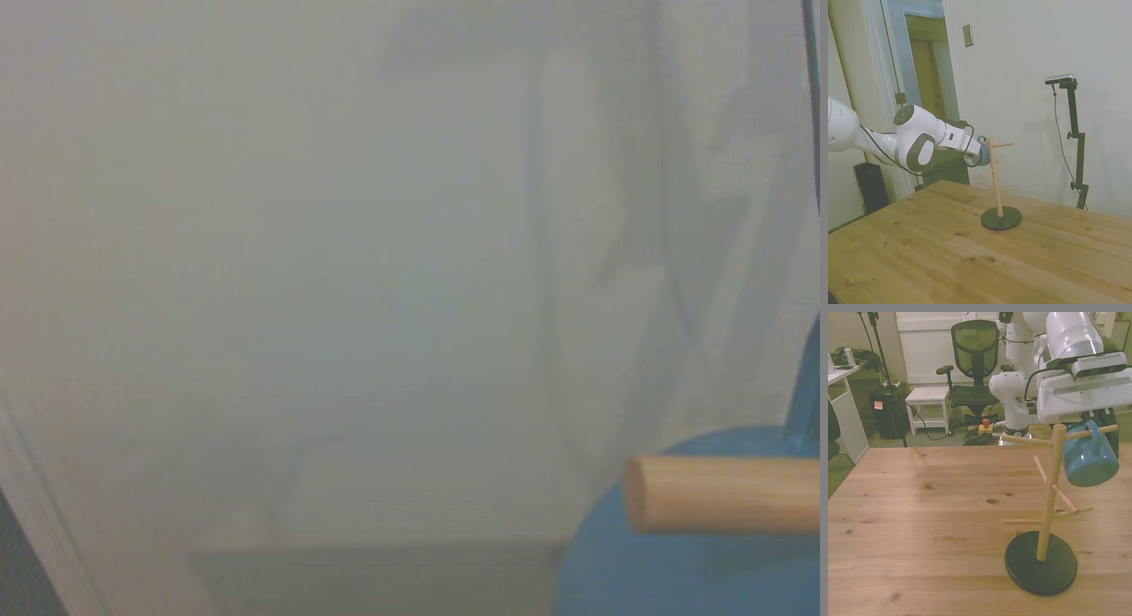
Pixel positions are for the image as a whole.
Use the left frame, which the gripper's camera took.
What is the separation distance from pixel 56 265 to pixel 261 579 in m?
0.43

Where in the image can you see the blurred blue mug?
(642, 565)

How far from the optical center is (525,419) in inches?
29.36

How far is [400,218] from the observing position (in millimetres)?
648

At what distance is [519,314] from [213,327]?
0.28m

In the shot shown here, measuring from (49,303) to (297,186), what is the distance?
0.28 metres

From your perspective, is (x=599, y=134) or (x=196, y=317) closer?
(x=599, y=134)

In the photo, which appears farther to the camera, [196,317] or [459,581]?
[459,581]

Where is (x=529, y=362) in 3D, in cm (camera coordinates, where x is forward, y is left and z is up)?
(71.0, -11.0, -4.6)

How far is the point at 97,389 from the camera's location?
0.79 metres

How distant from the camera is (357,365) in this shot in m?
0.73

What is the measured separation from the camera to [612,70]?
0.57 m

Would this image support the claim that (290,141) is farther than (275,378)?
No

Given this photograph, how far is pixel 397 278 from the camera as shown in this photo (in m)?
0.68

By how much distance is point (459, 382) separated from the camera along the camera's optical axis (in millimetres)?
732

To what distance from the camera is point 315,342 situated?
28.57 inches

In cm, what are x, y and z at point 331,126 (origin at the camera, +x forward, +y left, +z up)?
(61.4, 5.9, 14.5)

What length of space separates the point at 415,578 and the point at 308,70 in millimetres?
565
